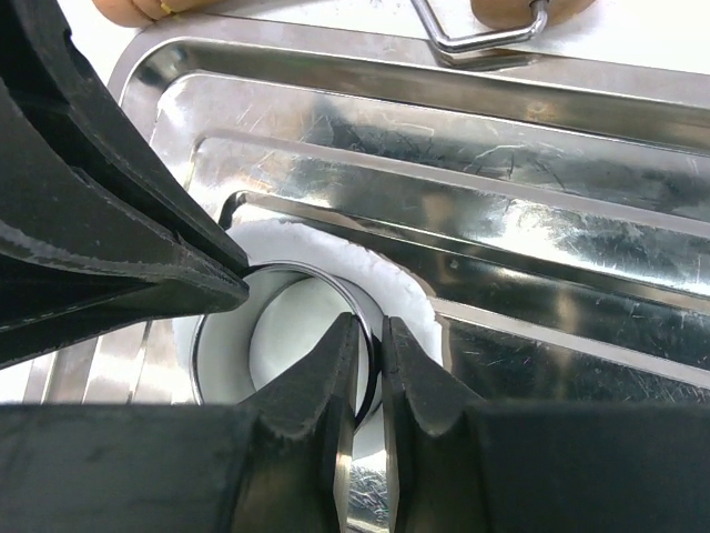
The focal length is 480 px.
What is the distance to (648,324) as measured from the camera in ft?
0.48

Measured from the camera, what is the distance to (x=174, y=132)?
0.20 meters

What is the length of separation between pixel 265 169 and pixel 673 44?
0.483ft

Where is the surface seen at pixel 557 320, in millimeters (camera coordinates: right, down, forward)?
(67, 18, 155)

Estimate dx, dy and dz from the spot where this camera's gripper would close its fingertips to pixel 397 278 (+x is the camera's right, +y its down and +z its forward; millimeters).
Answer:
(9, -14, 5)

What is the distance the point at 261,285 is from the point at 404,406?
0.09m

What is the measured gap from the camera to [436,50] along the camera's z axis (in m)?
0.17

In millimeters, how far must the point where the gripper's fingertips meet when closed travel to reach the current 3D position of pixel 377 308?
7

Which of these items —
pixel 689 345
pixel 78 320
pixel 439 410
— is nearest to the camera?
pixel 439 410

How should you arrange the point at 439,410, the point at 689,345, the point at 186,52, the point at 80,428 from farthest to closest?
1. the point at 186,52
2. the point at 689,345
3. the point at 439,410
4. the point at 80,428

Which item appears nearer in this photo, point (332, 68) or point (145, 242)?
point (145, 242)

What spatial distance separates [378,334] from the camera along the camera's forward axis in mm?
145

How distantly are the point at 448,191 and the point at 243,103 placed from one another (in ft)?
0.30

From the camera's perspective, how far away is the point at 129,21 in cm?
19.9

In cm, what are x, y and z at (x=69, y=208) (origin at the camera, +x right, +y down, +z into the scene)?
(-4.2, -0.9, 7.2)

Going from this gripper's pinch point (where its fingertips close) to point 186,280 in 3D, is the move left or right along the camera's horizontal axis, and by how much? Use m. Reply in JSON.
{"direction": "left", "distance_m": 0.045}

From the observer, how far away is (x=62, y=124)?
3.10 inches

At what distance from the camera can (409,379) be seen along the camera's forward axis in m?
0.09

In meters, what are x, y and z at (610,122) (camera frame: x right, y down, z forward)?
(0.083, -0.047, 0.152)

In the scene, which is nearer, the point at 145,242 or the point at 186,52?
the point at 145,242

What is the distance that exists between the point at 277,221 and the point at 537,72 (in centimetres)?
10.3

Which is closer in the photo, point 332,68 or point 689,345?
point 689,345

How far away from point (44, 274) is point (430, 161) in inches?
4.72

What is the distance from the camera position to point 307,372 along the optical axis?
9.6cm

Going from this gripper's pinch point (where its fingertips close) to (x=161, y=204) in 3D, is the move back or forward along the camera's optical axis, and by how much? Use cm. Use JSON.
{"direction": "back", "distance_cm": 4.3}

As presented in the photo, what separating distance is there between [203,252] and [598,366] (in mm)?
125

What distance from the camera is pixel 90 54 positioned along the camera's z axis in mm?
222
